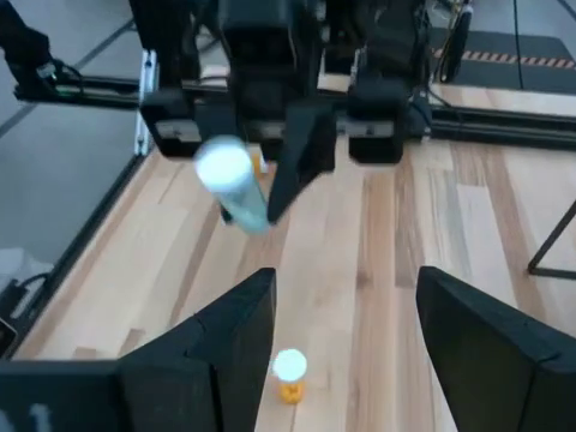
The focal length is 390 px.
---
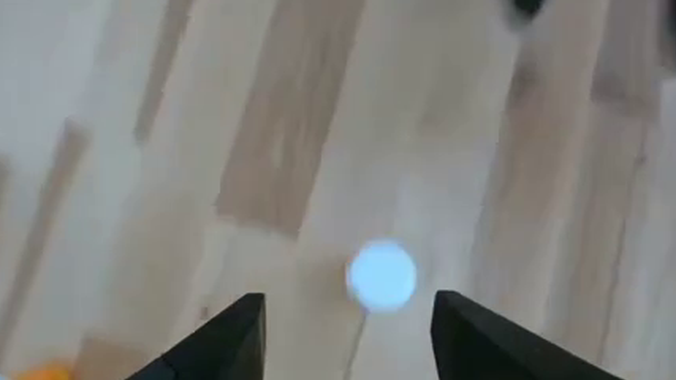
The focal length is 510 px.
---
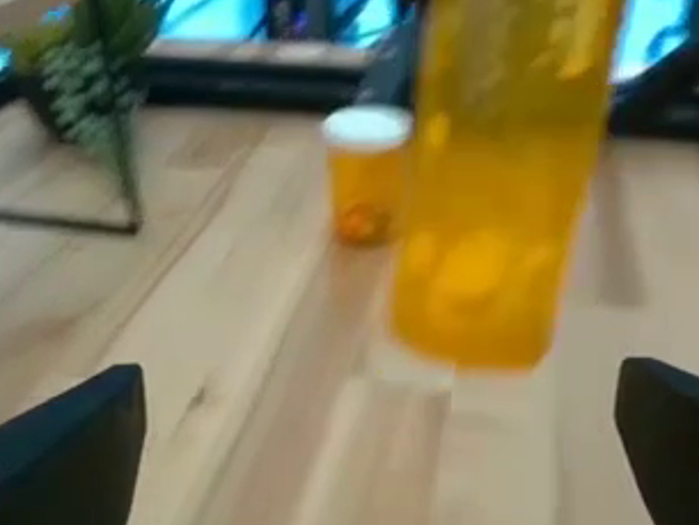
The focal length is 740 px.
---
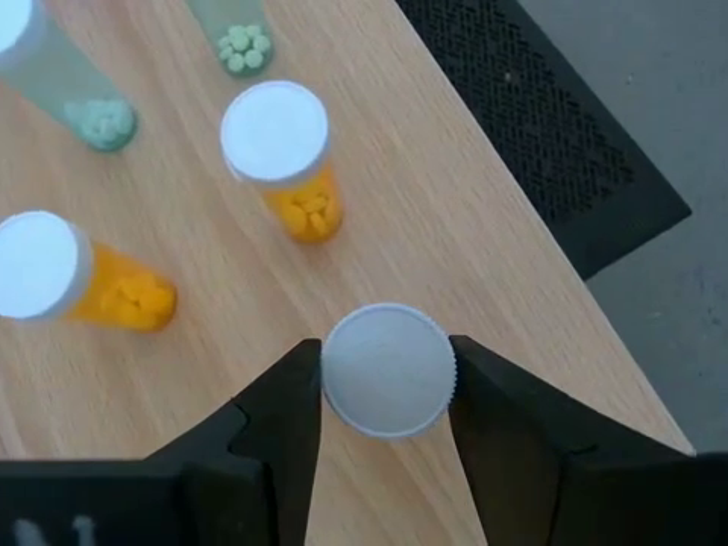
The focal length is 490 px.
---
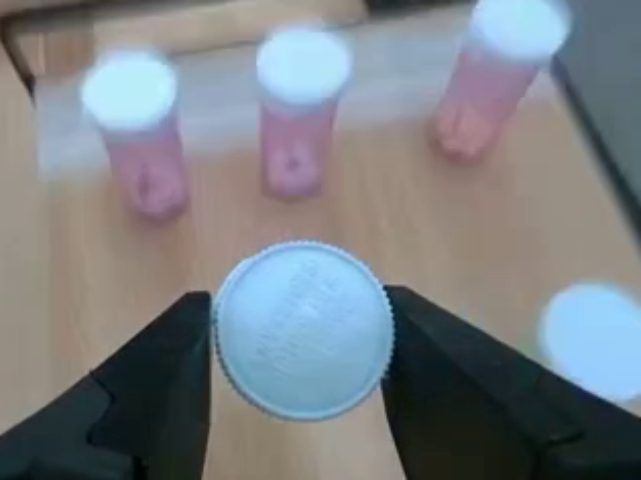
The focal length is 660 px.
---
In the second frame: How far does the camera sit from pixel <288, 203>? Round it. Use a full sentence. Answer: Pixel <288, 203> appears at a camera distance of 10 inches.
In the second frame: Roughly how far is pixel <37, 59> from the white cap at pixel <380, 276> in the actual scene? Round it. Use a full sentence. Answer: The straight-line distance between pixel <37, 59> and the white cap at pixel <380, 276> is 9 inches.
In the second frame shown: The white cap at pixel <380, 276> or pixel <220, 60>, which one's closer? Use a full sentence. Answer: Of pixel <220, 60> and the white cap at pixel <380, 276>, the one in front from the camera's view is the white cap at pixel <380, 276>.
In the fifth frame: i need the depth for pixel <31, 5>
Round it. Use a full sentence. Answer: Pixel <31, 5> appears at a camera distance of 17 inches.
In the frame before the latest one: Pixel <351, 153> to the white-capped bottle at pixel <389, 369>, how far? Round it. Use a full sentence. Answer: The distance separating pixel <351, 153> and the white-capped bottle at pixel <389, 369> is roughly 4 inches.
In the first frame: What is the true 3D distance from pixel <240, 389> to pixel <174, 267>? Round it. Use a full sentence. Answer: As the crow flies, pixel <240, 389> to pixel <174, 267> is 16 inches.
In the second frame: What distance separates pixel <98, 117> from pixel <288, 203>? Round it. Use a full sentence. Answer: The distance from pixel <98, 117> to pixel <288, 203> is 4 inches.
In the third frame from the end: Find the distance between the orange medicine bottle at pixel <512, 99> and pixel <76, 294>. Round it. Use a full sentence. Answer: Measured point to point, the orange medicine bottle at pixel <512, 99> and pixel <76, 294> are 13 inches apart.
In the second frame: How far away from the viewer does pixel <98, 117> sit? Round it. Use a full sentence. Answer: The z-distance from the camera to pixel <98, 117> is 10 inches.
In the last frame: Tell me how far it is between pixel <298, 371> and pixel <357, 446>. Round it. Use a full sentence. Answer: The 3D distance between pixel <298, 371> and pixel <357, 446> comes to 5 inches.
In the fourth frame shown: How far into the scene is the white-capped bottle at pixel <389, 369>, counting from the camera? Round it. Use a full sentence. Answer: Judging by eye, the white-capped bottle at pixel <389, 369> is 4 inches from the camera.
